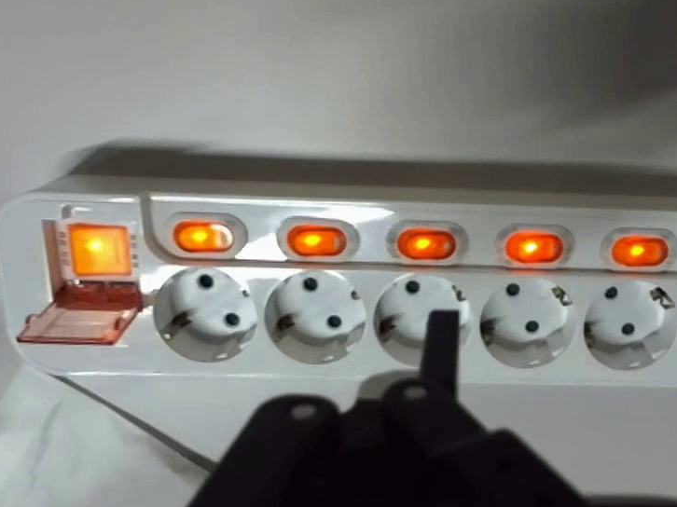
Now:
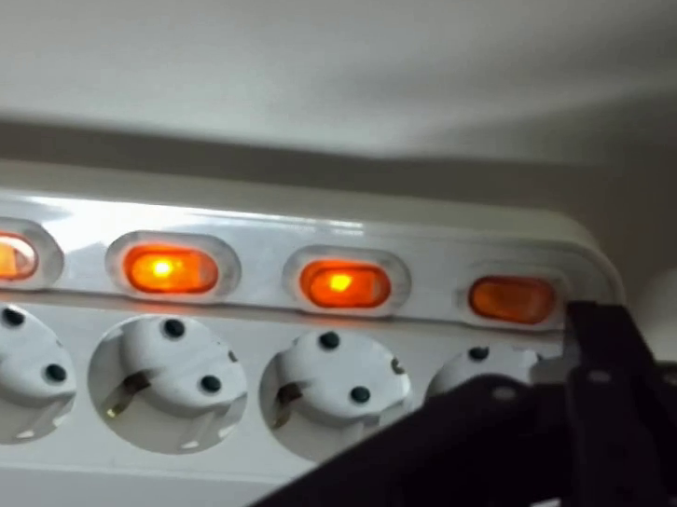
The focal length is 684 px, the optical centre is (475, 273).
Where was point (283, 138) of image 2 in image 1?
[581, 157]
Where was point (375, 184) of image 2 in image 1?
[638, 183]
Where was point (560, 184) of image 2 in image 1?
out of view
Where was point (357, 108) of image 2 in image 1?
[629, 134]
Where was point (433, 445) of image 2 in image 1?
on the gripper
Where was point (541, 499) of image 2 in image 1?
on the gripper
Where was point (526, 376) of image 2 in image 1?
out of view
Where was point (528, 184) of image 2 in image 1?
out of view
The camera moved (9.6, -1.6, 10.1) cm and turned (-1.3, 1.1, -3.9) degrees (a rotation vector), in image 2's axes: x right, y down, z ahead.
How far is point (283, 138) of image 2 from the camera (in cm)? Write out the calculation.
Match in image 1: (581, 157)
Lens distortion: small
Without the rotation = (581, 157) rotated by (1.3, -1.1, 3.9) degrees = (576, 148)
Parallax in x = 576 - 283 = 293 px
Pixels from centre = 576 - 475 = 101 px
Depth = (focal length × move right - pixels from centre × move ahead) / parallax = (684 × 9.6 - 101 × 10.1) / 293 = (6566.4 - 1020.1) / 293 = 5546.3 / 293 = 18.9 cm
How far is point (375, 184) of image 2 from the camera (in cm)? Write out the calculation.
Match in image 1: (638, 183)
Lens distortion: small
Without the rotation = (638, 183) rotated by (1.3, -1.1, 3.9) degrees = (631, 178)
Parallax in x = 631 - 375 = 256 px
Pixels from centre = 631 - 475 = 156 px
Depth = (focal length × move right - pixels from centre × move ahead) / parallax = (684 × 9.6 - 156 × 10.1) / 256 = (6566.4 - 1575.6) / 256 = 4990.8 / 256 = 19.5 cm
